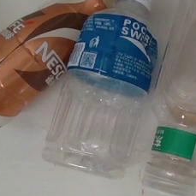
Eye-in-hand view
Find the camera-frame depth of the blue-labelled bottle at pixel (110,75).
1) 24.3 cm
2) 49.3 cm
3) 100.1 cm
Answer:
1
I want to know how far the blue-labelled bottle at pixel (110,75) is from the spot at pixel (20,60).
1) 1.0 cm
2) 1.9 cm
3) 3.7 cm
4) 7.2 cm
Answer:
4
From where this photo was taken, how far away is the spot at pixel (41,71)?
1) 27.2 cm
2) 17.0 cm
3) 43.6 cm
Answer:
1
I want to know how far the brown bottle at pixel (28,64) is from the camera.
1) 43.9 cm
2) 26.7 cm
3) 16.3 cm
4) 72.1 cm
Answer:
2
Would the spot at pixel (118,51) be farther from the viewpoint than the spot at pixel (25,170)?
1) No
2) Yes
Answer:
1
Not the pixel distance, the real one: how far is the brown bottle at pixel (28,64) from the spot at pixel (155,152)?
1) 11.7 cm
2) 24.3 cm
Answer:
1
